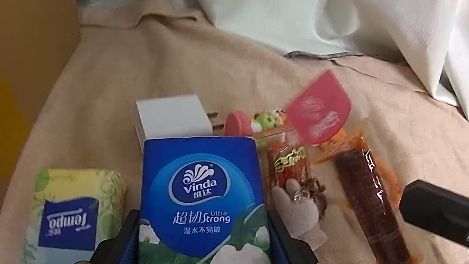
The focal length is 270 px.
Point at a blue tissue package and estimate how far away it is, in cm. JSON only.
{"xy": [204, 251], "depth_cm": 9.8}
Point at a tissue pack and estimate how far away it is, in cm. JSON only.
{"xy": [78, 205], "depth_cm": 12.9}
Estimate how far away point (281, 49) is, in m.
0.278
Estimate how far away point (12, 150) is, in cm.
15.8
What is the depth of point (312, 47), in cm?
29.4
